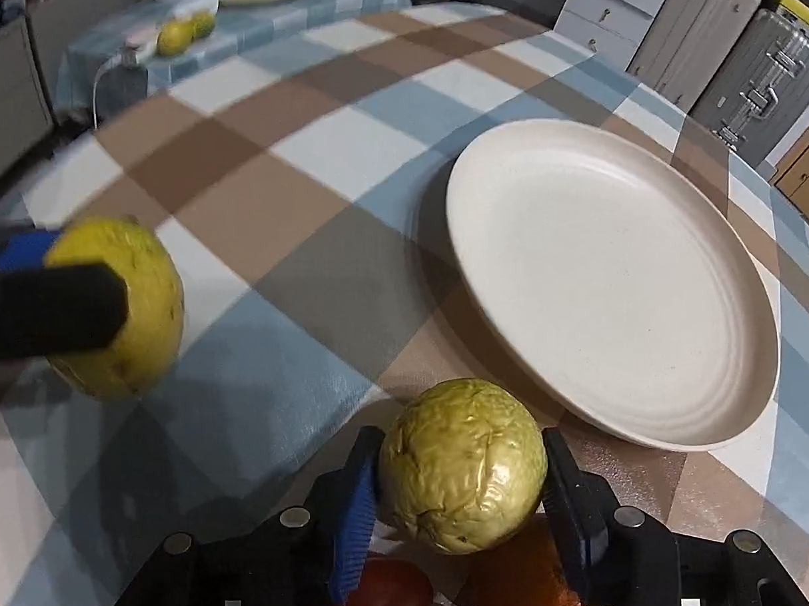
Prompt: teleop here, will the wrinkled yellow-green fruit at column 461, row 461 fit between the pads at 20 mm open? Return a boolean.
Response: False

Prompt: I need to know which is nearer the camera, the wrinkled yellow-green fruit at column 461, row 461 or the cream plate at column 598, row 262.
Response: The wrinkled yellow-green fruit

